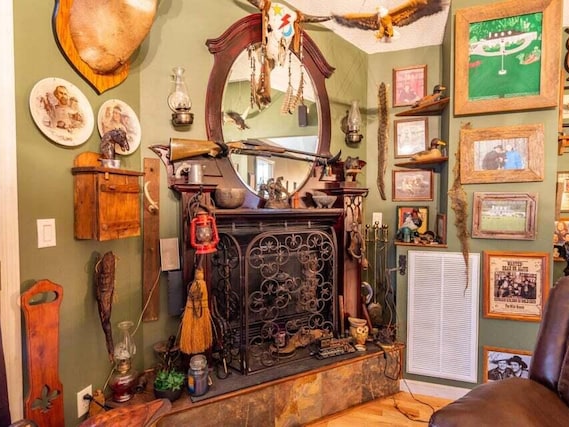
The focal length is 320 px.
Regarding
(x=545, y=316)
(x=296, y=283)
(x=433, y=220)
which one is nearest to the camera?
(x=545, y=316)

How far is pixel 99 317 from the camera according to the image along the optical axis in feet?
5.31

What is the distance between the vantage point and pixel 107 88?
1.63 m

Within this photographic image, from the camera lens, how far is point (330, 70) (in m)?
2.72

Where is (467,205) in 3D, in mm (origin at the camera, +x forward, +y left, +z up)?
(2342, -1351, 59)

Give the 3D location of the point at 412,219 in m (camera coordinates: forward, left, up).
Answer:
(2.82, -1.13, -0.05)

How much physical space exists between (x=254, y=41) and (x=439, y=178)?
6.10ft

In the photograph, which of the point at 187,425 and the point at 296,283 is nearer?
the point at 187,425

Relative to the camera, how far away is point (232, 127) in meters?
2.17

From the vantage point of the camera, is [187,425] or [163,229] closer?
[187,425]

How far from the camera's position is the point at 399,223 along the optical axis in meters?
2.87

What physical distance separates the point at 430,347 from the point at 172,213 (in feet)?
6.91

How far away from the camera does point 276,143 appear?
7.81 ft

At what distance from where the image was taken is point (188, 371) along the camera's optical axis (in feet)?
5.70

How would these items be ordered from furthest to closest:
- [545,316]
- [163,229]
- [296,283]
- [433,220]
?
[433,220] > [296,283] > [163,229] > [545,316]

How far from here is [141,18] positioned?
1553 mm

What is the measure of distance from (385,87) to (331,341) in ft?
7.30

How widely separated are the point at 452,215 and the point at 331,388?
1506mm

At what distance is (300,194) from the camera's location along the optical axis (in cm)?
256

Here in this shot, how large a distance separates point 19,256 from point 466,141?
2702 mm

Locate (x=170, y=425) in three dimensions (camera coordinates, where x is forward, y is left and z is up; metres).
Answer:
(1.58, 0.56, -1.04)

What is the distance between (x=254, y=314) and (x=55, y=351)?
1.10 metres

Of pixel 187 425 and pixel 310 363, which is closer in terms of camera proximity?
pixel 187 425
